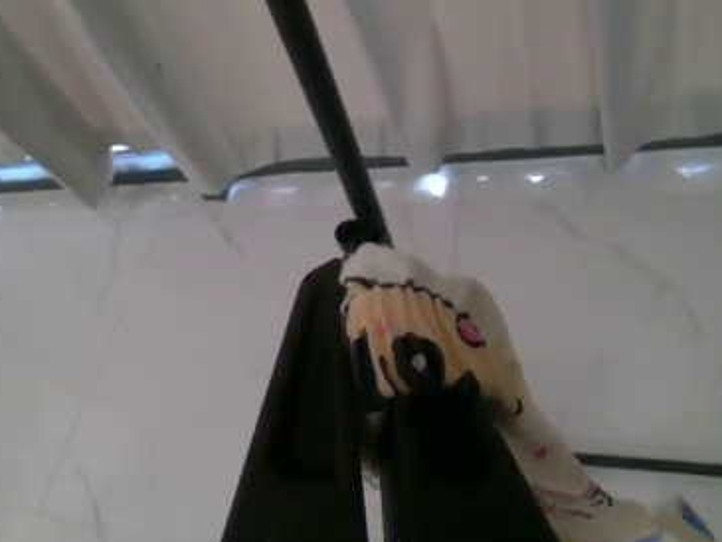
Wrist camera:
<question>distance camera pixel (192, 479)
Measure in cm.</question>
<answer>123.4 centimeters</answer>
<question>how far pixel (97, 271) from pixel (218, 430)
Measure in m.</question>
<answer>0.611 meters</answer>
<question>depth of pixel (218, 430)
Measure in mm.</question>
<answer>1281 millimeters</answer>
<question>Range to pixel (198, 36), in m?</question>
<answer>1.334 meters</answer>
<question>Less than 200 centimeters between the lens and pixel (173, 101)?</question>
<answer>Yes</answer>
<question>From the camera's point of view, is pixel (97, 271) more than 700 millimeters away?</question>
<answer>Yes</answer>
